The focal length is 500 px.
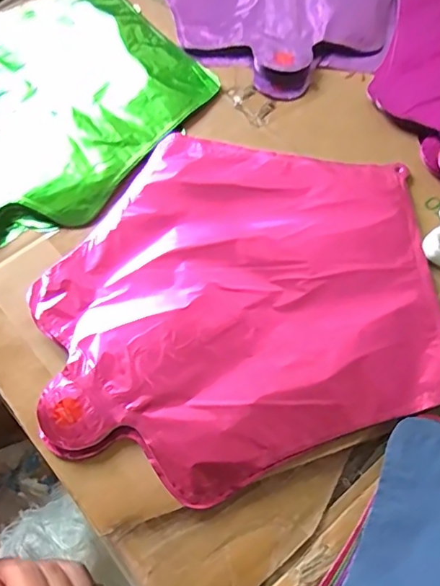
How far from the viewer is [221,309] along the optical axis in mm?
291

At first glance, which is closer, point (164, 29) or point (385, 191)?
point (385, 191)

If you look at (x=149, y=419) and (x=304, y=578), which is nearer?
(x=304, y=578)

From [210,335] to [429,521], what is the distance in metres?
0.146

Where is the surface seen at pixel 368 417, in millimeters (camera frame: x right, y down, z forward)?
(78, 67, 257)

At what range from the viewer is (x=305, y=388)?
0.263 m

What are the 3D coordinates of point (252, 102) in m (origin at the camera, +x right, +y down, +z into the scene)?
(0.024, -0.141, 0.391)

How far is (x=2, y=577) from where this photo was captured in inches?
10.31

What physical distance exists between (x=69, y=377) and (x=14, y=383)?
3.6cm

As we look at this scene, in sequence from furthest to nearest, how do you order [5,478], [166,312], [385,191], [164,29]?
1. [5,478]
2. [164,29]
3. [385,191]
4. [166,312]

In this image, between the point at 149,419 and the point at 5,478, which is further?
the point at 5,478

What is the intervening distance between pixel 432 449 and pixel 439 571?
0.186ft

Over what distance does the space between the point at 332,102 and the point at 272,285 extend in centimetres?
17.3

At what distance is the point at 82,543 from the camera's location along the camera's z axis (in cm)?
34.2

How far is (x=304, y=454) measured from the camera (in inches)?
9.82

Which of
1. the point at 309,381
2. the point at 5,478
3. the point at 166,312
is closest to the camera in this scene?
the point at 309,381

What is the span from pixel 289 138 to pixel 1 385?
25.6 cm

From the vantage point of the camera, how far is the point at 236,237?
319 millimetres

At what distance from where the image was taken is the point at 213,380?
0.872 ft

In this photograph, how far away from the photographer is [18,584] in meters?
0.257

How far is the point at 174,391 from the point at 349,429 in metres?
0.095

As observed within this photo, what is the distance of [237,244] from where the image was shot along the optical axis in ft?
1.037

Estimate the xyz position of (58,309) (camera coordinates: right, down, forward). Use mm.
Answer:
(-96, 11, 293)
